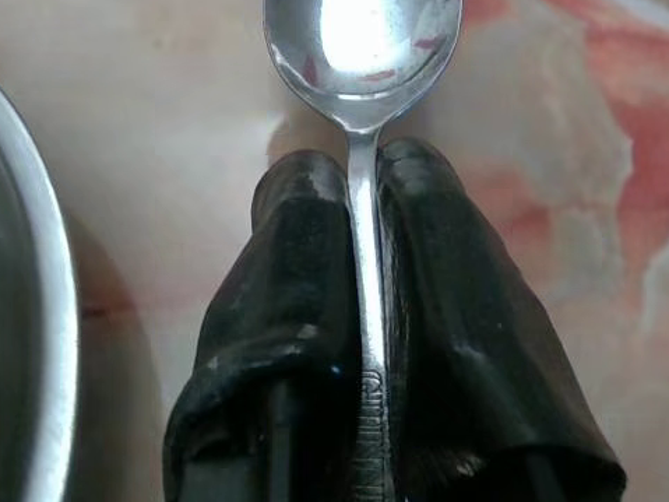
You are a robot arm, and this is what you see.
Depth to the spot at column 289, row 227, please.
About 6.8 cm

How far is the spot at column 666, row 340 from the spot at column 180, row 111?
About 11.3 cm

How much distance lies between the spot at column 379, row 162 and the spot at column 462, row 269, point to point?
About 3.5 cm

